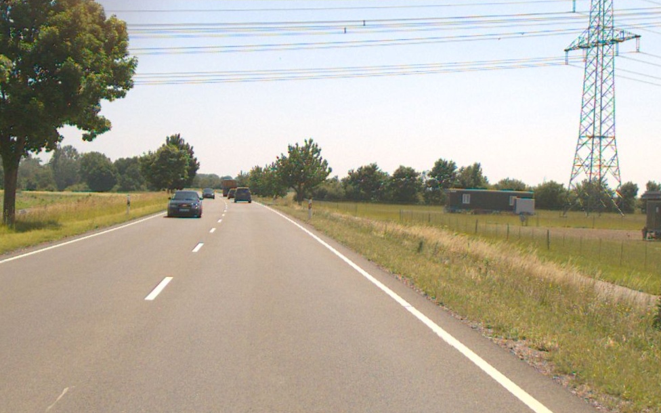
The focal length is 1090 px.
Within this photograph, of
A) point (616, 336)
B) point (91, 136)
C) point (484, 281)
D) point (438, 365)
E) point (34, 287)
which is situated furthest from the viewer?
point (91, 136)

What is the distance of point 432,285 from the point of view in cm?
1820

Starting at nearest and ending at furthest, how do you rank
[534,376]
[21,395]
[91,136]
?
[21,395] < [534,376] < [91,136]

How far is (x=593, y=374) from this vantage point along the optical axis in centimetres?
963

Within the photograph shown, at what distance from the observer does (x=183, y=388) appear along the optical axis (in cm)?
836

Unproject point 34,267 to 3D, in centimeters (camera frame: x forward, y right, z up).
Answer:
(2009, -549, -108)

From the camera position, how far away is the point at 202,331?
11668 millimetres

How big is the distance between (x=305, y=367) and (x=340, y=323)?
3079 mm

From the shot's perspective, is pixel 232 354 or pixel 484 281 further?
pixel 484 281

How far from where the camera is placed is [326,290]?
16607 millimetres

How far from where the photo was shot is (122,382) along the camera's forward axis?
28.0 ft

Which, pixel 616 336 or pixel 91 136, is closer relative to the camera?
pixel 616 336

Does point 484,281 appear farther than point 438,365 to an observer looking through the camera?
Yes

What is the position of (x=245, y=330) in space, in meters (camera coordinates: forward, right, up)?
(11.85, -0.93, -1.28)

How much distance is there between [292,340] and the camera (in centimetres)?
1114

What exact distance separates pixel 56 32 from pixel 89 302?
23.9 metres

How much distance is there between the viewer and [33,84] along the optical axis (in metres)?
38.1

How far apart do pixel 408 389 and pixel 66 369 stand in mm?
2896

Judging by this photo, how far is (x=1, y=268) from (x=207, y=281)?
4.37m

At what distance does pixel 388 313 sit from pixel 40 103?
24.7 meters

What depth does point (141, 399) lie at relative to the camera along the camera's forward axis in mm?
7843

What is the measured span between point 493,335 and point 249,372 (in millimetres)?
3881

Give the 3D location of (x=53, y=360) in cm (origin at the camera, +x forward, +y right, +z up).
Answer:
(962, -245, -130)
